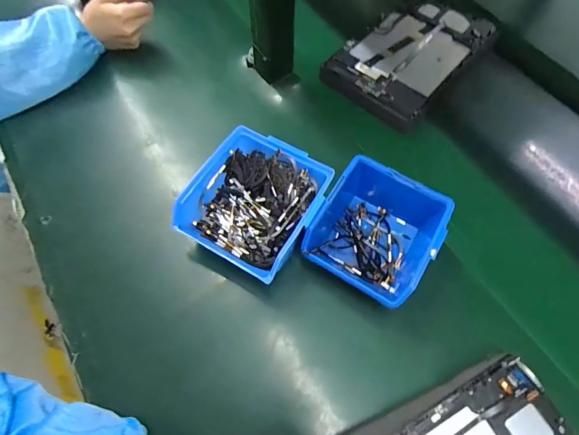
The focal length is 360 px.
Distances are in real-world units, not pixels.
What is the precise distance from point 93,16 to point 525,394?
72.4cm

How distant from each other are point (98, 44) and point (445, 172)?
22.18 inches

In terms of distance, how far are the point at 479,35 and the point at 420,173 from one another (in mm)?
268

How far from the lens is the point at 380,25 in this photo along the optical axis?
22.46 inches

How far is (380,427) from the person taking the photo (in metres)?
0.32

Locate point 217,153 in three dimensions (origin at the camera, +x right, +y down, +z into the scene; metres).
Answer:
(-0.080, -0.071, 0.397)

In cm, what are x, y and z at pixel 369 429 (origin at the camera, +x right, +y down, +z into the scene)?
(7.1, 18.7, 31.9)

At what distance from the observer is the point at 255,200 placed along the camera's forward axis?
1.302 feet

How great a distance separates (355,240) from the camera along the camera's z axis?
1.333 feet

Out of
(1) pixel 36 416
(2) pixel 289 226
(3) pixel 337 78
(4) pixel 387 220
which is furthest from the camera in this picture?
(3) pixel 337 78

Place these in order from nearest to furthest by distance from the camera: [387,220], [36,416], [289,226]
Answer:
[36,416]
[289,226]
[387,220]

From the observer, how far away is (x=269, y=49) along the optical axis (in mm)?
494

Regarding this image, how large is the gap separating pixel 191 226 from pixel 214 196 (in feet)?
0.14

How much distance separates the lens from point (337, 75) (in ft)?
1.67

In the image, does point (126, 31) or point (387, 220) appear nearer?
point (387, 220)

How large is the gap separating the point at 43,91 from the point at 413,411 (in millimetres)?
651

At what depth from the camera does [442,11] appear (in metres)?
0.59

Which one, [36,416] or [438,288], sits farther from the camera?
[438,288]

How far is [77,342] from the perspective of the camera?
14.62 inches

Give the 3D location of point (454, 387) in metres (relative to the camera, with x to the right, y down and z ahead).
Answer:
(0.149, 0.153, 0.326)

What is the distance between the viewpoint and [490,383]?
1.068 feet

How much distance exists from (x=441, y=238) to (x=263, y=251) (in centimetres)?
18.0
